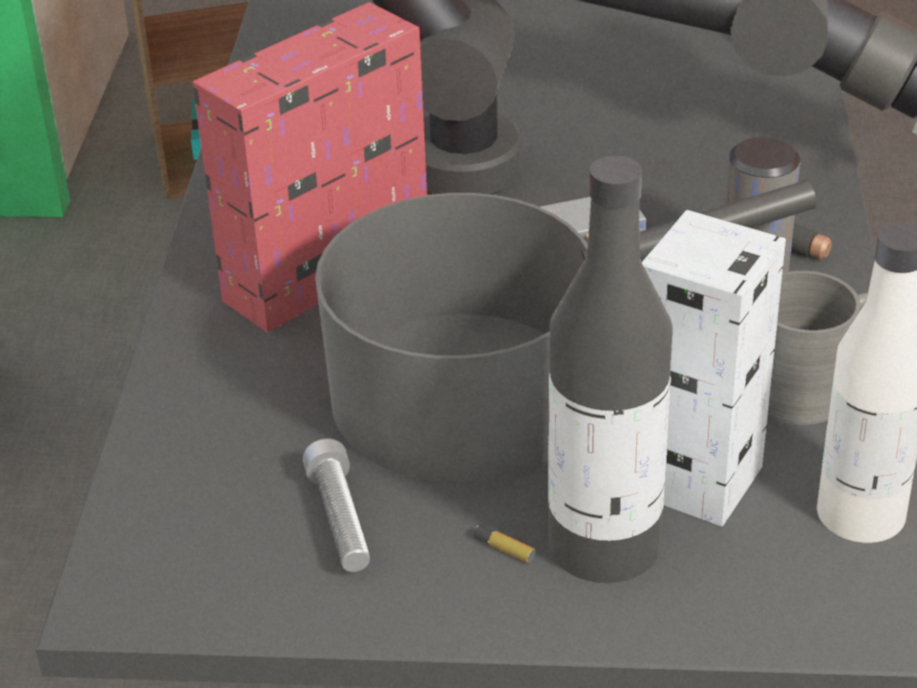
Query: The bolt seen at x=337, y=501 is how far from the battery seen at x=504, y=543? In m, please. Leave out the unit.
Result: 0.12
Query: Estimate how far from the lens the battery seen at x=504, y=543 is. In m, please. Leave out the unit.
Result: 1.22
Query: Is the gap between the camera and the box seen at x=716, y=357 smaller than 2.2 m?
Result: Yep.
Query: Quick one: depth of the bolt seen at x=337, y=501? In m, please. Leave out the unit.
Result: 1.24
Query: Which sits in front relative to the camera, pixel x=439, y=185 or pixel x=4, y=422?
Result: pixel x=439, y=185
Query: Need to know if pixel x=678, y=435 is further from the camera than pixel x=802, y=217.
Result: Nope.
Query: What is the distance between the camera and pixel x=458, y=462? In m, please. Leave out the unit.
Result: 1.27
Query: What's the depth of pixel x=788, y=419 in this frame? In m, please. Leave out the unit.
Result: 1.32
